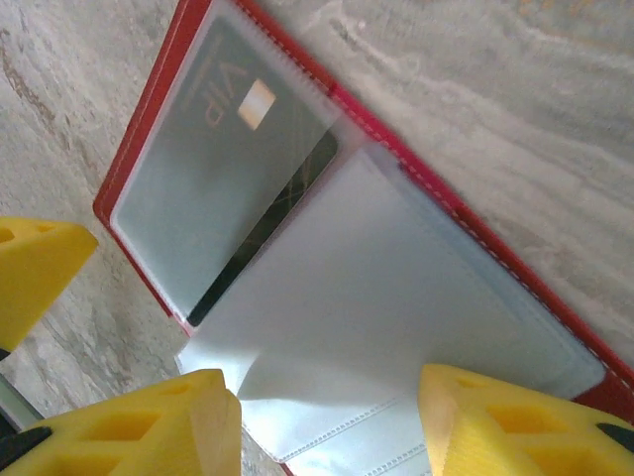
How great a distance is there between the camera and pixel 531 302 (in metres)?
0.08

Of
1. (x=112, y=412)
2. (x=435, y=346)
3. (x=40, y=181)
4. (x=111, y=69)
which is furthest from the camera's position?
(x=40, y=181)

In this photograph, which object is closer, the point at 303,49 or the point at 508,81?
the point at 508,81

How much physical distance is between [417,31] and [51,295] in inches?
6.72

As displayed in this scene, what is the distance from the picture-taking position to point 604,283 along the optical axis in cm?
7.9

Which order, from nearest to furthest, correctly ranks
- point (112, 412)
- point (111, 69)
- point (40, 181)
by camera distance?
point (112, 412) < point (111, 69) < point (40, 181)

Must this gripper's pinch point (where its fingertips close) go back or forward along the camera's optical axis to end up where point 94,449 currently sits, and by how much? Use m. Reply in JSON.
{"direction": "back", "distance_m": 0.034}

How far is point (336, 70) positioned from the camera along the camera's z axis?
0.10 meters

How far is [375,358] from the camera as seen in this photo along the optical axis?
0.335ft

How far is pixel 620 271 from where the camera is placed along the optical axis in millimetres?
77

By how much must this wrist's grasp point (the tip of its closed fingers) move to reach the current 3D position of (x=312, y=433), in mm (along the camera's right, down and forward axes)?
(-3, 24, 24)

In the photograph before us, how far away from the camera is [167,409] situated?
0.233 ft

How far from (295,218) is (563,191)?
0.06 meters

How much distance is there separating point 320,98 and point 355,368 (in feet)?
0.24

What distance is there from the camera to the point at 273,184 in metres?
0.11

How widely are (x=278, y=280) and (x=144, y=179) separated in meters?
0.07

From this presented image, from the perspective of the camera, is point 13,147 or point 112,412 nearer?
point 112,412

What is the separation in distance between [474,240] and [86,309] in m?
0.18

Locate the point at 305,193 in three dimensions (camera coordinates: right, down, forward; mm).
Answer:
(-3, -12, 103)

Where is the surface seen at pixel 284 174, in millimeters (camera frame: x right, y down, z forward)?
(-9, -18, 106)

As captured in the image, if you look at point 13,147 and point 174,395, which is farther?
point 13,147

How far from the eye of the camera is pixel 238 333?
12.4 centimetres

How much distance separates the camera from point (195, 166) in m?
0.12

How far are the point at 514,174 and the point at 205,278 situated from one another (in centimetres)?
9.8

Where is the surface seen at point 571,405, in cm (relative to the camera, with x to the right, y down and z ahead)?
(4.6, 3.0, 6.9)

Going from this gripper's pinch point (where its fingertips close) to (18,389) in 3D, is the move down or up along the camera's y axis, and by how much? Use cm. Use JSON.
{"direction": "down", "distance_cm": 6.6}

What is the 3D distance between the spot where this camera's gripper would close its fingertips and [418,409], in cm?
2.5
